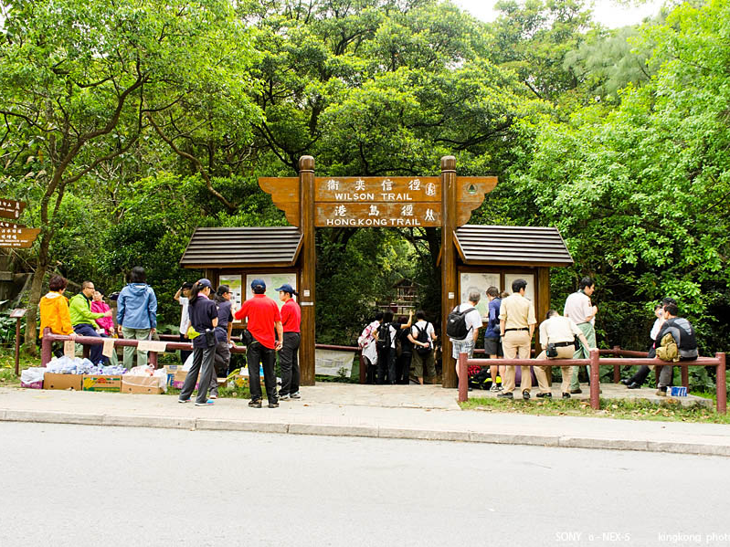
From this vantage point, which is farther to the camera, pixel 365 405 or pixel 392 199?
pixel 392 199

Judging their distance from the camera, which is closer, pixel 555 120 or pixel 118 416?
pixel 118 416

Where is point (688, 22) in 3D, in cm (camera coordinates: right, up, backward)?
(756, 587, -1458)

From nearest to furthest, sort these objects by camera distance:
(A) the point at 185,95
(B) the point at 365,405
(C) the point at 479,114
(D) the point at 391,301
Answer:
(B) the point at 365,405 → (A) the point at 185,95 → (C) the point at 479,114 → (D) the point at 391,301

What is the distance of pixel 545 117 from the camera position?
60.2 feet

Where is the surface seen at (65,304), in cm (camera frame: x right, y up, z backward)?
(-525, -55, -1090)

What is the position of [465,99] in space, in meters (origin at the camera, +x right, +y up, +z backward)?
(2.94, 5.08, -18.25)

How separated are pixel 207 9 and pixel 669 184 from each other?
34.8ft

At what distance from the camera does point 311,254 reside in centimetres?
1191

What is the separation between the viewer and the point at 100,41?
12286 millimetres

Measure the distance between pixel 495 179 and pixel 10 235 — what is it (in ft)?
31.1

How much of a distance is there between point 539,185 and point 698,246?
157 inches

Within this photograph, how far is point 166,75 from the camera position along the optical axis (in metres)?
13.3

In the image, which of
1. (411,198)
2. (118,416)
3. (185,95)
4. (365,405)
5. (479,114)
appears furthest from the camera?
(479,114)

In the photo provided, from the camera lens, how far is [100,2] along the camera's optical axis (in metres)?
12.0

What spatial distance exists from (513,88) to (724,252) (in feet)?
30.0

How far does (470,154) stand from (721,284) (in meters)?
8.24

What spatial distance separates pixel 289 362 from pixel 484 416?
3.12 metres

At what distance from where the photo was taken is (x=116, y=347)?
44.9 feet

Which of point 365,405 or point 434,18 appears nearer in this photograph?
point 365,405

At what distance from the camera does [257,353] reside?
9.14 m

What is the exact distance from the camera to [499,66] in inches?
917

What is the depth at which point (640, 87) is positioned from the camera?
59.4 feet
